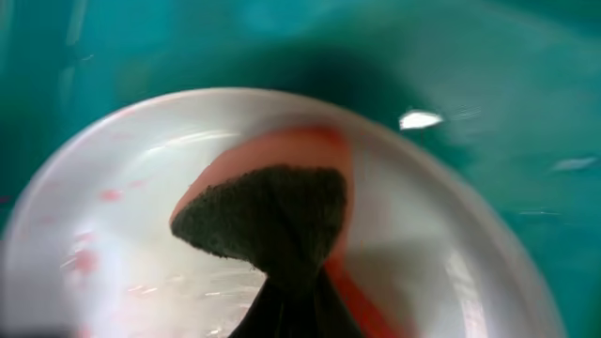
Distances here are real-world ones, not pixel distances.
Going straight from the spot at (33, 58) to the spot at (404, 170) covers 14 cm.
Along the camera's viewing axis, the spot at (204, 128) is 11 cm out.
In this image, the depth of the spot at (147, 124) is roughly 11 cm.
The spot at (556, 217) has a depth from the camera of 9 cm.
